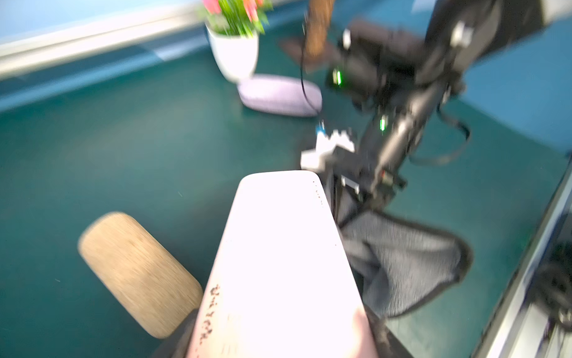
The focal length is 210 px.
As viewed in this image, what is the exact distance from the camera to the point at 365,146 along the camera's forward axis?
23.7 cm

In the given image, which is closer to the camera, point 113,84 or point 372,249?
point 372,249

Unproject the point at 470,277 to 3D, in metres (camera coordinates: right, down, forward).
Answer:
(0.243, 0.122, 0.279)

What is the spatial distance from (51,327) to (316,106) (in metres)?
0.447

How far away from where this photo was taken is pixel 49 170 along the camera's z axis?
295 mm

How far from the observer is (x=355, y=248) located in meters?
0.256

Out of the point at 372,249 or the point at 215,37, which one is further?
the point at 215,37

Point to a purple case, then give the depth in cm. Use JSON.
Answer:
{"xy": [280, 95], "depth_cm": 38.3}

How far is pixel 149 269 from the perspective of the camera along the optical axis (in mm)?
217

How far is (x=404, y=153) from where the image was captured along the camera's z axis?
23.3 cm

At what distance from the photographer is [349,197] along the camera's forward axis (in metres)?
0.240

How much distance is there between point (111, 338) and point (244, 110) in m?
0.343

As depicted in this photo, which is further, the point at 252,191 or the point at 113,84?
the point at 113,84

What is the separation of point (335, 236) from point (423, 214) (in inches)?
10.54

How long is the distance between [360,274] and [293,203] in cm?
17.5

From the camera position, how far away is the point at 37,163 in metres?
0.299

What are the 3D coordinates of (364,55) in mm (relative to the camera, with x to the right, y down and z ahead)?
(87, -128, 233)

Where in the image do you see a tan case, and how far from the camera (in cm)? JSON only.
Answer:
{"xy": [136, 270], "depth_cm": 21.5}

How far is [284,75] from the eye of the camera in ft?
1.459
